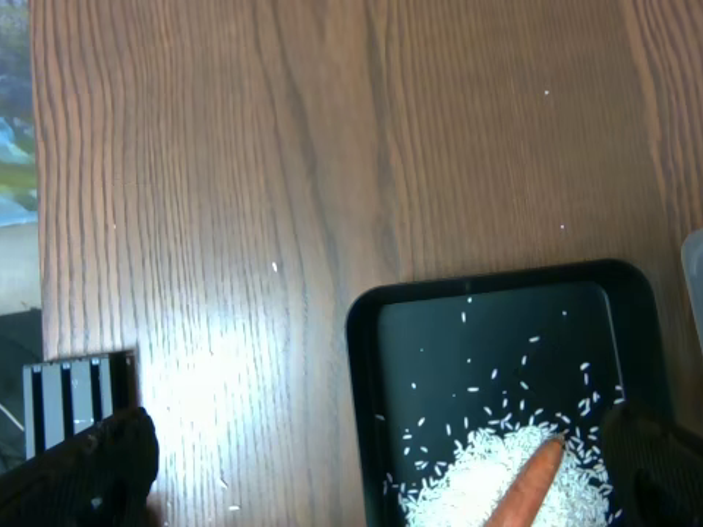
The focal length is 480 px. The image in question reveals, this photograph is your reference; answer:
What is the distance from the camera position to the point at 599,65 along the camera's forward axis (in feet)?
1.096

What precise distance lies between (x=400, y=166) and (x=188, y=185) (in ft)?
0.505

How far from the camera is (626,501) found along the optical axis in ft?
0.273

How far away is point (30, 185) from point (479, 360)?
105.2 centimetres

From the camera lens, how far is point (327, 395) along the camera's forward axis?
0.325 metres

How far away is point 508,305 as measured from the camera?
0.318 metres

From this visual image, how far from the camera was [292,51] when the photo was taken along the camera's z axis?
1.162ft

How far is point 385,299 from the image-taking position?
0.315 metres

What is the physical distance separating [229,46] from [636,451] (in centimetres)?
36.9

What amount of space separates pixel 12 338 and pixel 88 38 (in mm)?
1163

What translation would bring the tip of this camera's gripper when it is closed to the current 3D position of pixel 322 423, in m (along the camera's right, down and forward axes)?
(-0.023, 0.075, 0.228)

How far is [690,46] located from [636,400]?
0.257 m

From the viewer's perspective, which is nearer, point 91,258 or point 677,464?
point 677,464

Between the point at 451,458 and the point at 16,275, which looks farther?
the point at 16,275

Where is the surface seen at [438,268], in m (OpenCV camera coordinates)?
(0.061, 0.004, 0.328)

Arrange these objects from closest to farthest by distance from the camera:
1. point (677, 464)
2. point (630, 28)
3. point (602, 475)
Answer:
point (677, 464) < point (602, 475) < point (630, 28)

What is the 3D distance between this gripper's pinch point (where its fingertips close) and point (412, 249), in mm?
243

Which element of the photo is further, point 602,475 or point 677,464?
point 602,475

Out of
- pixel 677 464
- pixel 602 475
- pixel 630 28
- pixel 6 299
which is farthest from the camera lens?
pixel 6 299

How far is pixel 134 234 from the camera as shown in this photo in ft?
1.145

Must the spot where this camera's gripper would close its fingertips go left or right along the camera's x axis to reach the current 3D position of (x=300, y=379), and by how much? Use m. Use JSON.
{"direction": "left", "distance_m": 0.038}

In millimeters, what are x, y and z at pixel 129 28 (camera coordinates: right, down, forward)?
(-168, -179, 369)

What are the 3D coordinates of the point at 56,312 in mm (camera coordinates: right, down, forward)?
(-209, 35, 346)

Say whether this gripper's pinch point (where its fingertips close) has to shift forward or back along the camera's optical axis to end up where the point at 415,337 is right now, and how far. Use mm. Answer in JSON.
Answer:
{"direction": "forward", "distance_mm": 226}

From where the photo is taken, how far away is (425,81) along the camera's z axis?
0.343m

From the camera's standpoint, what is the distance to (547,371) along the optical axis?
0.312 metres

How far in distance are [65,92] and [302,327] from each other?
25.3cm
